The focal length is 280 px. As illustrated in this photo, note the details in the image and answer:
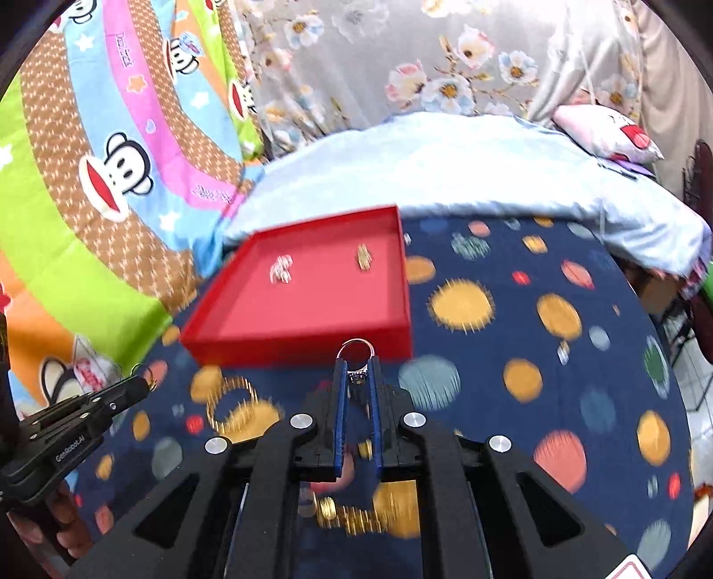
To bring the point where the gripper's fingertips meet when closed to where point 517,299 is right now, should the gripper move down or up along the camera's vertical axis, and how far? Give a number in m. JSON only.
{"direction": "up", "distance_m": 0.037}

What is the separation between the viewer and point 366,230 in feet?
1.355

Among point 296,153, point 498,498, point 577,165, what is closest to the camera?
point 498,498

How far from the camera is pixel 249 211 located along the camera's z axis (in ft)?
1.831

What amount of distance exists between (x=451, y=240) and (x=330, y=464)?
36.1 cm

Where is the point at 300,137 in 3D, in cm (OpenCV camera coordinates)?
(-26.3, -74.7, 109.5)

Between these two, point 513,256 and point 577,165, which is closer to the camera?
point 513,256

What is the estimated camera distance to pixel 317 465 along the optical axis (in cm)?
6.3

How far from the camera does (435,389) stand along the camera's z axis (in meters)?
0.210

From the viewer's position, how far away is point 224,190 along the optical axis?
0.599 metres

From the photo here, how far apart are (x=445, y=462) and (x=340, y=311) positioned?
25.7 cm

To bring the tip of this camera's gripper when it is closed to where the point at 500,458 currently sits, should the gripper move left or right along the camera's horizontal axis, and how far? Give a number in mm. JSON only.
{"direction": "right", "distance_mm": 35}

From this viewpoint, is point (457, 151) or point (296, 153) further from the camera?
point (296, 153)

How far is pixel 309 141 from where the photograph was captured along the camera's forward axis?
1.110 meters

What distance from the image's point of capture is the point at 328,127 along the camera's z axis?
1.049 m

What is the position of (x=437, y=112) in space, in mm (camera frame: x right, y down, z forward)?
(332, -779, 922)

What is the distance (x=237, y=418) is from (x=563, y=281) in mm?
384

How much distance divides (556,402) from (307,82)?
1.268m

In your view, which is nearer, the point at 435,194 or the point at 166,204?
the point at 435,194

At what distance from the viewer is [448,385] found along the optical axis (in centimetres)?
21.0

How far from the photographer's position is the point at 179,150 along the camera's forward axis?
553 mm

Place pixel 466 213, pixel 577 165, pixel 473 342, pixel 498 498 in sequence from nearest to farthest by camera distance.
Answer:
pixel 498 498 < pixel 473 342 < pixel 466 213 < pixel 577 165

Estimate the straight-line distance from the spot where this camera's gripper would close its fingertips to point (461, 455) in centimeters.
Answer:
7.1

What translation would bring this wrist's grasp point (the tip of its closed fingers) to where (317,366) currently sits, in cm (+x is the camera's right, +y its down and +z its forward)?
(-3.9, 2.7, 12.5)

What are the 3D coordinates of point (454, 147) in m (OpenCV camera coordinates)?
(0.281, -0.444, 0.682)

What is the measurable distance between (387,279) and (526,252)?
0.644 feet

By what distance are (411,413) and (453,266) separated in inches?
10.92
